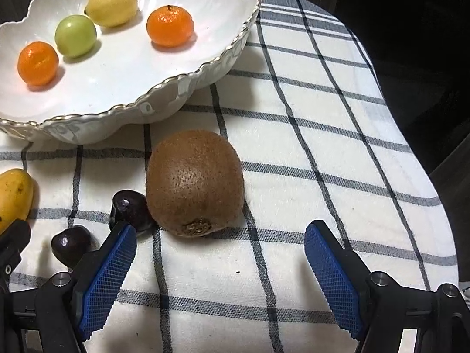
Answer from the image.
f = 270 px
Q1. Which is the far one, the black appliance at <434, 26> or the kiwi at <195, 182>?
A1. The black appliance is further away.

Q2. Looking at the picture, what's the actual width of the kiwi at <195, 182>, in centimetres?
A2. Around 5.3 cm across.

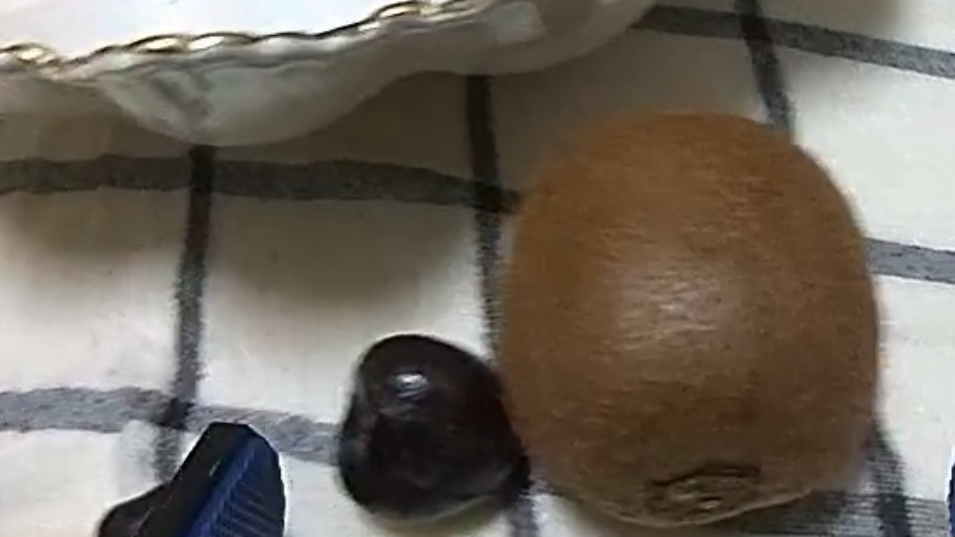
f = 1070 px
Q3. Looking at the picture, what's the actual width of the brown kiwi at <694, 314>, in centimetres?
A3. Around 5.4 cm across.

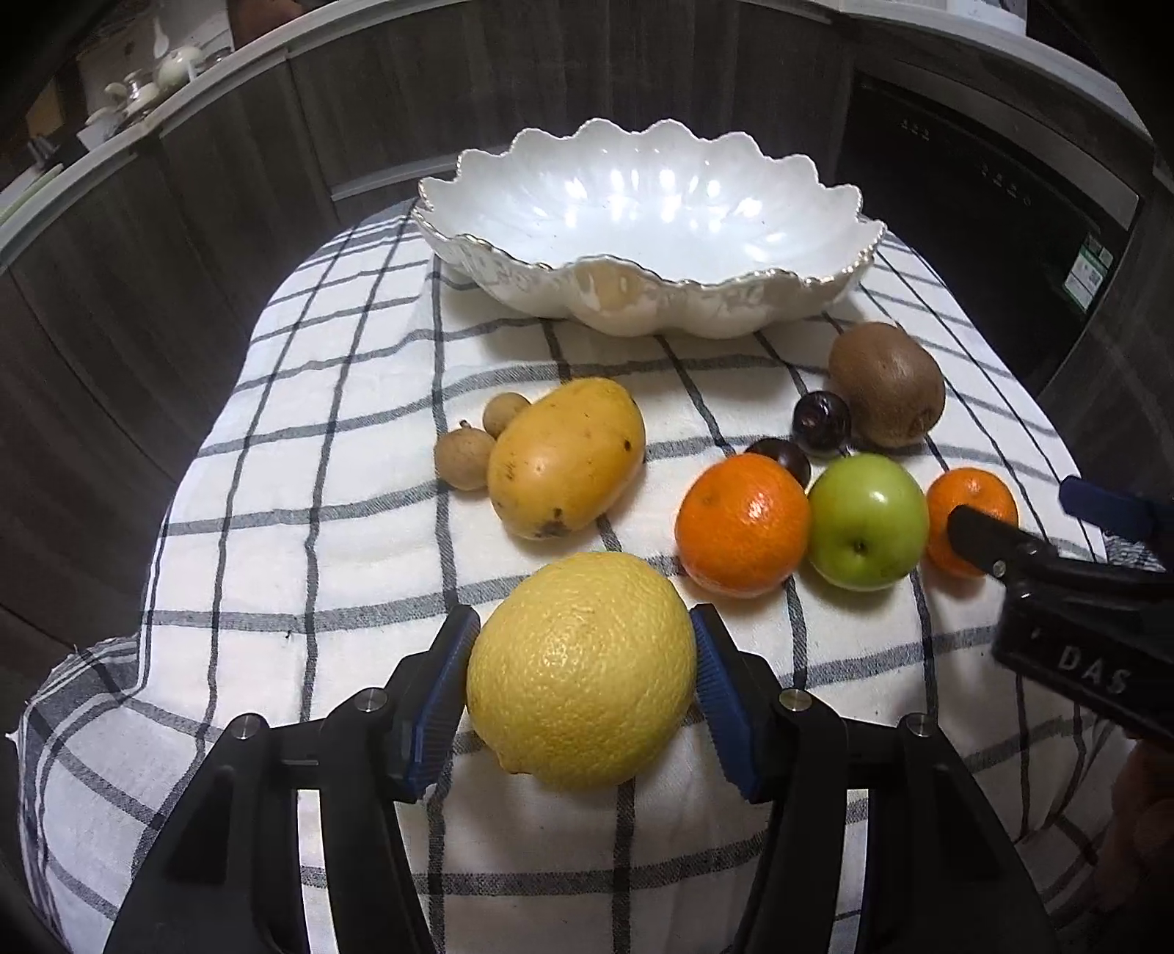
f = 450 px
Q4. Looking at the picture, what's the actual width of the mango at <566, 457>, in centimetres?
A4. Around 6.3 cm across.

